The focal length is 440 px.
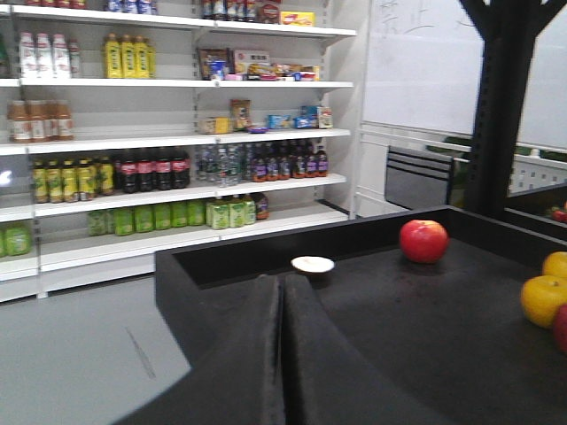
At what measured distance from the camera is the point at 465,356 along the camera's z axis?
60.8 cm

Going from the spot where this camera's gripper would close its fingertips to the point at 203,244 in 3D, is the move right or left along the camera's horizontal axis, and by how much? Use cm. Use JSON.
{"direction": "left", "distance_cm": 14.2}

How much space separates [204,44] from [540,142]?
5.867ft

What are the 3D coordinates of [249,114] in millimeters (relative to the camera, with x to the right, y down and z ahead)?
(-194, -513, 2681)

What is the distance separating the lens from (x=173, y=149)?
99.03 inches

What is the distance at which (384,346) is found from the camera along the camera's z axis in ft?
2.054

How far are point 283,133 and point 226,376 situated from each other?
2.577 m

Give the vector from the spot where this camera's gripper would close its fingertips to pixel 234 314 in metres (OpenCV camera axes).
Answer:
(-0.075, 0.157, 0.586)

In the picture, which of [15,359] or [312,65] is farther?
[312,65]

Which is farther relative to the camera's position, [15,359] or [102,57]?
[102,57]

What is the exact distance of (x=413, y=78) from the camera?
2.058 m

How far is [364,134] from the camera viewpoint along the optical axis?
242.2cm

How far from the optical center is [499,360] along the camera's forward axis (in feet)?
1.971

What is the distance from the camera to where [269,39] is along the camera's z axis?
2.688m

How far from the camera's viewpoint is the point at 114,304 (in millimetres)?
2055

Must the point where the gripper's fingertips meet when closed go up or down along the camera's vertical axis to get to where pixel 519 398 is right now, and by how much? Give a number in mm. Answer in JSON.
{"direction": "down", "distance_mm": 210}

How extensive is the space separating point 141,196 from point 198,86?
2.135 ft

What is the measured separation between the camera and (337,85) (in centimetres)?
269.3

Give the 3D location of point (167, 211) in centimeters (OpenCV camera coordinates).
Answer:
(-64.9, 7.3, 252.1)

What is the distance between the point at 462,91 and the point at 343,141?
3.686 ft

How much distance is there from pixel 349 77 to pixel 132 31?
1384mm

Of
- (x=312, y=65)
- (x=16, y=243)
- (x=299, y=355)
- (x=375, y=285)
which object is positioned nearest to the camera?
(x=299, y=355)

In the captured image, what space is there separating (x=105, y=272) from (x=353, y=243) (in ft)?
5.467

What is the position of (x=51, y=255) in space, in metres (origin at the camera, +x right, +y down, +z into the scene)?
(-1.126, 0.281, 2.181)

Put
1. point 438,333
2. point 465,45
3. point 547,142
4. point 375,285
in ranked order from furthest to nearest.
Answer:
point 465,45, point 547,142, point 375,285, point 438,333

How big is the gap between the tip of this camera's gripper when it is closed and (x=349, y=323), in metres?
0.592
